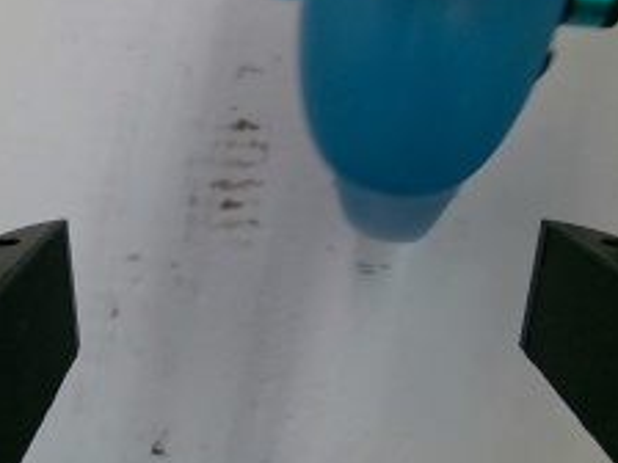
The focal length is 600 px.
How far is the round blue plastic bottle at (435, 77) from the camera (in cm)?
12.3
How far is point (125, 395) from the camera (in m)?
0.320
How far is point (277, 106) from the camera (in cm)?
33.6
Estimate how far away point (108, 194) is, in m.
0.340
